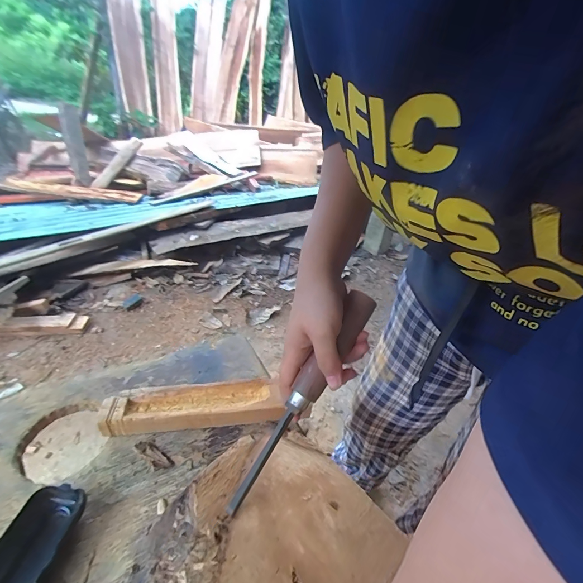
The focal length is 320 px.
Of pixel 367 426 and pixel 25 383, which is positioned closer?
pixel 367 426

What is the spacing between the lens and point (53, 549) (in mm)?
300

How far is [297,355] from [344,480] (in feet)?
0.49

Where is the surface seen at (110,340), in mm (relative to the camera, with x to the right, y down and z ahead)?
(-849, 229, 1519)

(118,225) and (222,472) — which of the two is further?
(118,225)

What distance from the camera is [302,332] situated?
31.8 cm

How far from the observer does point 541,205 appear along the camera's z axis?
5.73 inches

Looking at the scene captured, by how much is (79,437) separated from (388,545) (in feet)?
3.85

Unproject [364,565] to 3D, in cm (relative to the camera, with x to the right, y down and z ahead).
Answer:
(6.5, 24.4, 28.8)

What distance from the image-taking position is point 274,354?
148.8cm

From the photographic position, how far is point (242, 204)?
2471 mm

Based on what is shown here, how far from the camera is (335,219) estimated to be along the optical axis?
0.34 metres

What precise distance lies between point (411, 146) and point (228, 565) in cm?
36.2

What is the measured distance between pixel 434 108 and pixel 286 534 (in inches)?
14.23

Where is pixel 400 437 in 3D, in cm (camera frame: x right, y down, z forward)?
(21.4, 28.8, 63.9)

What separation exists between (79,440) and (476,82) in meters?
1.39

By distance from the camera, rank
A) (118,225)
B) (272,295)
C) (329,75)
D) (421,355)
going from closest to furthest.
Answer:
(329,75)
(421,355)
(272,295)
(118,225)

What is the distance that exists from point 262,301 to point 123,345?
720mm

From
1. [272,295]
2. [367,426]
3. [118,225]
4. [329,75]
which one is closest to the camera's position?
[329,75]

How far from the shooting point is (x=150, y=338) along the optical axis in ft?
5.06

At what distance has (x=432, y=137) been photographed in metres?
0.18

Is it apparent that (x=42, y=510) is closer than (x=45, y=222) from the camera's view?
Yes

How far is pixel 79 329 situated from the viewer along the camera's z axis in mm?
1554
